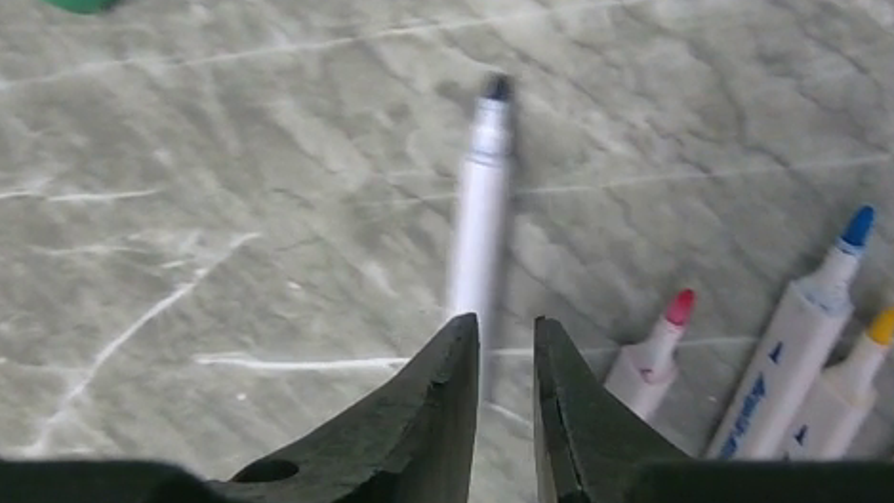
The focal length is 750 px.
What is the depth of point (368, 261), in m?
0.172
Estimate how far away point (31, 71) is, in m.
0.169
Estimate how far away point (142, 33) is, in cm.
15.8
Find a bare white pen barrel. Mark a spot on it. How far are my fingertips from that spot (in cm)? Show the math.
Where the fingertips would meet: pixel (502, 334), depth ≈ 14.9 cm
Bare white pen barrel: pixel (483, 199), depth ≈ 15.4 cm
Forward = object depth − fingertip depth = 15.4 − 14.9 = 0.5 cm
Right of the fingertips ≈ -0.4 cm
Down from the fingertips ≈ -2.7 cm
Straight-line distance = √(forward² + right² + down²) = √(0.5² + (-0.4)² + (-2.7)²) = 2.8 cm
